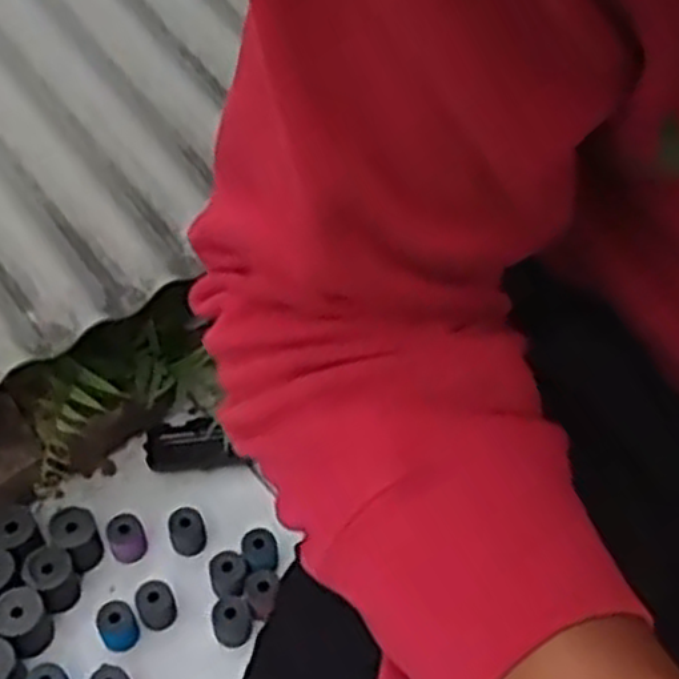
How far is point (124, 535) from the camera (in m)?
0.92
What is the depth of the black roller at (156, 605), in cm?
89.1
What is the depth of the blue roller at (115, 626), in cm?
87.6
